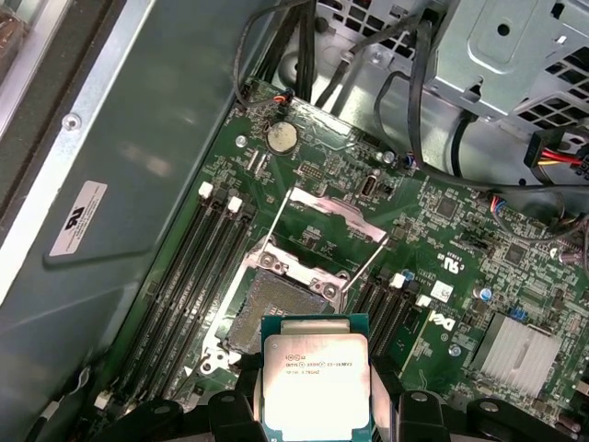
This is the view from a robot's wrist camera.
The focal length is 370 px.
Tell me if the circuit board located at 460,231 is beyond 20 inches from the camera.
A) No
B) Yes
A) No
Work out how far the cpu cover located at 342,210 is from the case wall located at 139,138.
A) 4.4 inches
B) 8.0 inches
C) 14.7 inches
A) 4.4 inches
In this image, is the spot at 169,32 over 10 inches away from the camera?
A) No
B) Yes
A) No
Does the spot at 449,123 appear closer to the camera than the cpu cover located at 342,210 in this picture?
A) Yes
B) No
B) No
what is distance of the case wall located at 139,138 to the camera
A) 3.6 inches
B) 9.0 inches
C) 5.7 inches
C) 5.7 inches
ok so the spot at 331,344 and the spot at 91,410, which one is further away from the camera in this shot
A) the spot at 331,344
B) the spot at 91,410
B) the spot at 91,410
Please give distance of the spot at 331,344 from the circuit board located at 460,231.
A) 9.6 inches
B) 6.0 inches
B) 6.0 inches
